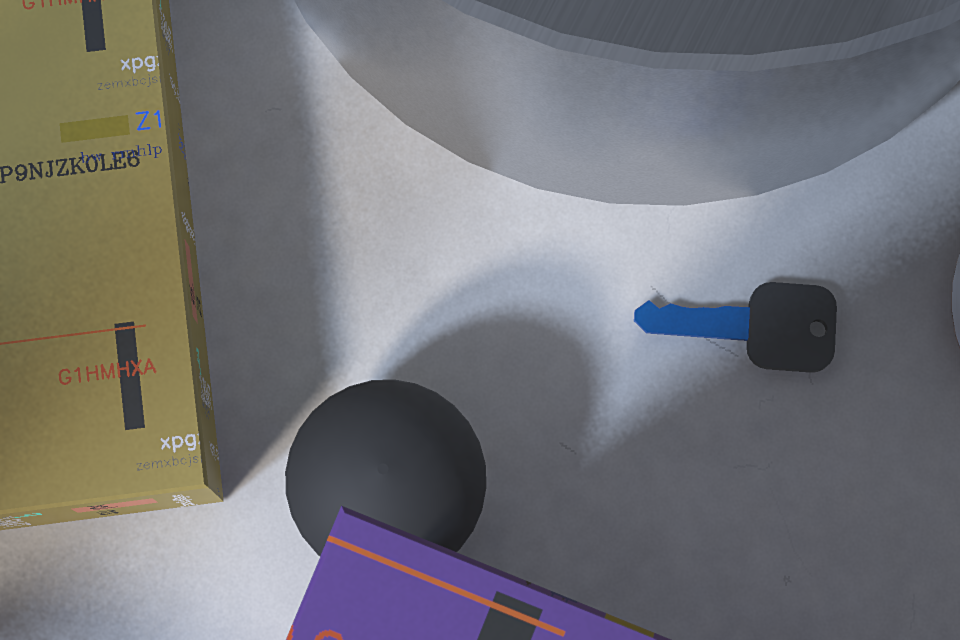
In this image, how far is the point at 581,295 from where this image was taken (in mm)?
492

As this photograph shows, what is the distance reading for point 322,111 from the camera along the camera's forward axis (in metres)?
0.499

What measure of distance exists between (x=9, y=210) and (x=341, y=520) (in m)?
0.202

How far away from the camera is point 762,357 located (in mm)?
487

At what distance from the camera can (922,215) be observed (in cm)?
49.6

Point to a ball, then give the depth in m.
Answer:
(387,464), 0.441 m

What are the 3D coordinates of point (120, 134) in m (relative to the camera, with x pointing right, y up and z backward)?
(-0.077, 0.040, -0.465)

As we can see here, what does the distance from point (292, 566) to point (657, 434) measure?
8.6 centimetres

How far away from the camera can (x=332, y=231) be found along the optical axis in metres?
0.494

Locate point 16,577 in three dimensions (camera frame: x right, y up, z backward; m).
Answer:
(-0.102, -0.057, -0.479)

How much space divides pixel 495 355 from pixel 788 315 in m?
0.066

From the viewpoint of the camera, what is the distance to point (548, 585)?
480 mm

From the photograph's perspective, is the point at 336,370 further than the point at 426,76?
Yes

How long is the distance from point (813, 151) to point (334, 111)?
11.1cm

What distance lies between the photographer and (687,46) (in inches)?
19.63

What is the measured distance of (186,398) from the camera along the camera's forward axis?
0.455 meters

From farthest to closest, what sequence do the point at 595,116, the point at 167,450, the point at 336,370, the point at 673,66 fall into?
the point at 336,370 > the point at 167,450 > the point at 595,116 > the point at 673,66

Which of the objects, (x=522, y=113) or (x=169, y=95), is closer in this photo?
(x=522, y=113)
